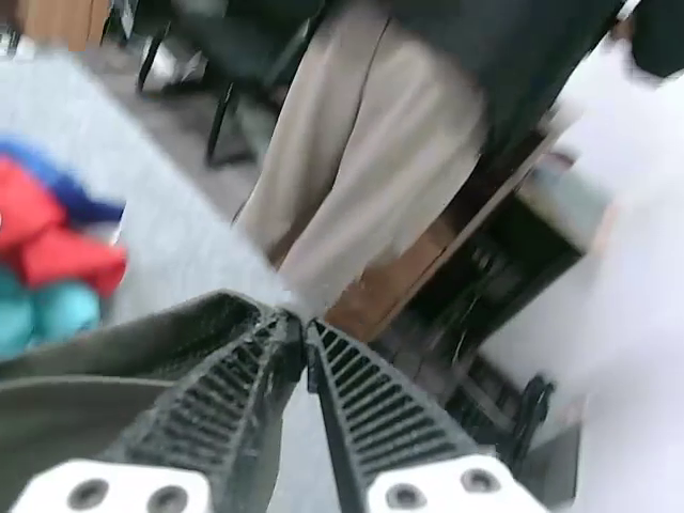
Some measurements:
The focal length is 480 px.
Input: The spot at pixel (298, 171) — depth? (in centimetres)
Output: 89.1 centimeters
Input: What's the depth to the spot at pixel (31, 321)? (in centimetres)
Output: 40.7 centimeters
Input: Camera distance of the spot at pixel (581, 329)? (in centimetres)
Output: 136.3 centimeters
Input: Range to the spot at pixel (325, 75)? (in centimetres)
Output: 78.6 centimeters
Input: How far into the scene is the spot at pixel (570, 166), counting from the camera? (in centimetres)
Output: 147.0 centimeters
